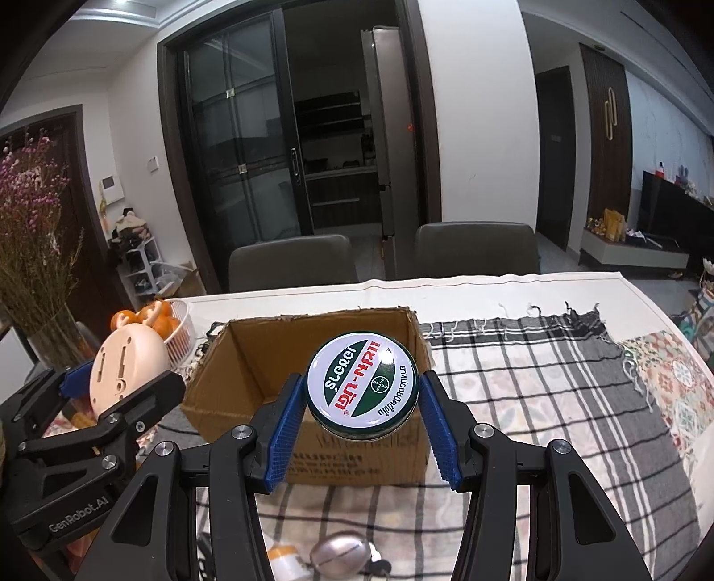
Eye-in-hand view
The cardboard box located at [246, 366] and the green-lidded tin located at [363, 388]: distance?
Answer:
30.3 centimeters
Which is the far one, the green-lidded tin or the cardboard box?
Answer:
Farther: the cardboard box
Grasp planning: width of the green-lidded tin?
Answer:
Approximately 4.5 centimeters.
